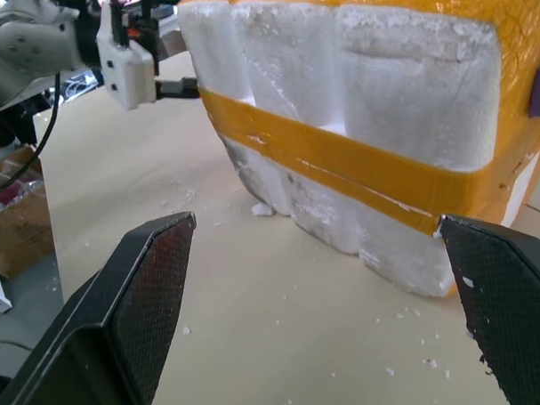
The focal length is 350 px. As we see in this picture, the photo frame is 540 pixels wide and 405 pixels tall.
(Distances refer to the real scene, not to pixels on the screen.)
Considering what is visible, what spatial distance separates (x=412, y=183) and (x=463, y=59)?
0.07 meters

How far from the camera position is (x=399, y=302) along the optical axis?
26.7cm

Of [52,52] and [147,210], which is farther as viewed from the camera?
[147,210]

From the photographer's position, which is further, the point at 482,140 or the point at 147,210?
the point at 147,210

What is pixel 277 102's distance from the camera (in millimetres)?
229

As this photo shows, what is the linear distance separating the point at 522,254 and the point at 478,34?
0.281 feet

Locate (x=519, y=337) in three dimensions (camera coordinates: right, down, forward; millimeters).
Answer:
(49, 27, 68)

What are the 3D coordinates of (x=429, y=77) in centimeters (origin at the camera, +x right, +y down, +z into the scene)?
(6.5, -5.0, 14.2)

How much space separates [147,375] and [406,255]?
20.3 centimetres

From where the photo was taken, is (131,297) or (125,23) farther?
(125,23)

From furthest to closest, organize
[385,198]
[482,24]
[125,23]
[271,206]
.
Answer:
[271,206], [125,23], [385,198], [482,24]

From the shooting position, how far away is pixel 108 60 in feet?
0.94

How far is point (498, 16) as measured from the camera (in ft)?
0.38

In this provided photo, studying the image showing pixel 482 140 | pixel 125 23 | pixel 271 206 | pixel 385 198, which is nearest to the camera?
pixel 482 140

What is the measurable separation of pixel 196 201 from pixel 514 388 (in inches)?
14.62

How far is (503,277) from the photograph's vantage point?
0.07m

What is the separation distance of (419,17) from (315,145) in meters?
0.10

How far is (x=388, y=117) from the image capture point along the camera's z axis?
6.70 inches

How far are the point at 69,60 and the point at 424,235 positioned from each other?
0.33 meters

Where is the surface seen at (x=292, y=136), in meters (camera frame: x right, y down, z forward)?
(0.015, -0.045, 0.240)

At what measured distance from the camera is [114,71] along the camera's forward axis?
0.949 feet

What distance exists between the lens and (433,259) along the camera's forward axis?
218 millimetres

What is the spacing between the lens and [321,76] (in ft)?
0.62
